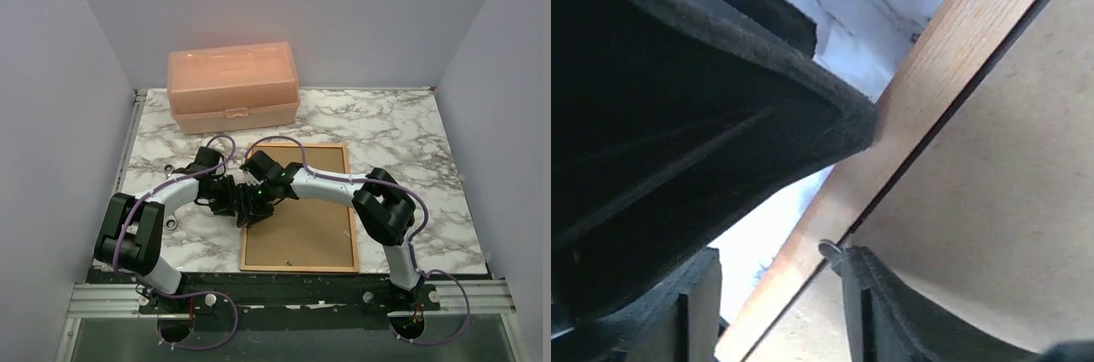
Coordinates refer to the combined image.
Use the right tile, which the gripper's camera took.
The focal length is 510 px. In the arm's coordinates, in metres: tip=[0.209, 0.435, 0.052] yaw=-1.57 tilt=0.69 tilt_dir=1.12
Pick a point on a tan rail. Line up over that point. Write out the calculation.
Tan rail: pixel (993, 9)
Going straight down, the gripper lands at: (817, 226)
Error right in the picture ≈ 0.042 m
Error up in the picture ≈ 0.074 m
Picture right, in the arm's axes = (cos(yaw), sin(yaw)) = (cos(-1.57), sin(-1.57)) = (0.001, -1.000)
Picture up, in the arm's axes = (-sin(yaw), cos(yaw)) = (1.000, 0.001)
Move = error right * picture right + error up * picture up = 0.042 * (0.001, -1.000) + 0.074 * (1.000, 0.001) = (0.074, -0.042) m
New position = tip + move = (0.209, 0.435) + (0.074, -0.042) = (0.283, 0.393) m
Distance to move = sqrt(0.074^2 + (-0.042)^2) = 0.085 m
Lined up to begin with (within 0.02 m)? 0.085 >= 0.02, so no
